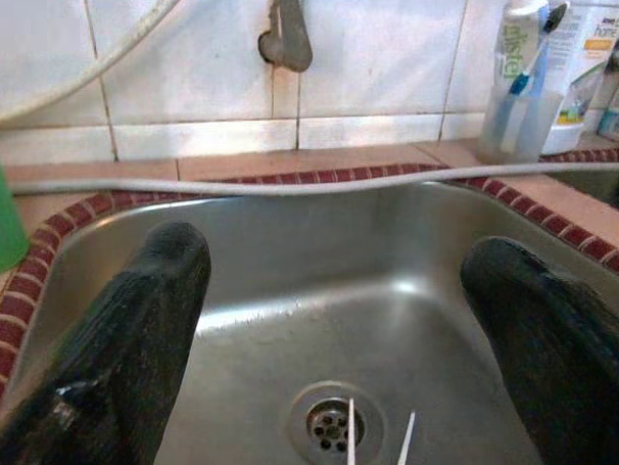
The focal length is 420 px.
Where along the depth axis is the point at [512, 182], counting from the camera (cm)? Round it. 42 centimeters
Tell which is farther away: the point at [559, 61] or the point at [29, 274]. The point at [559, 61]
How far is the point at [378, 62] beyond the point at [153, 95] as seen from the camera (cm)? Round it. 6 centimeters
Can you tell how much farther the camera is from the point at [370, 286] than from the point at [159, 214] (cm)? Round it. 12 centimeters
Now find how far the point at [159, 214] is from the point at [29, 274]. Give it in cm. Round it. 12 centimeters
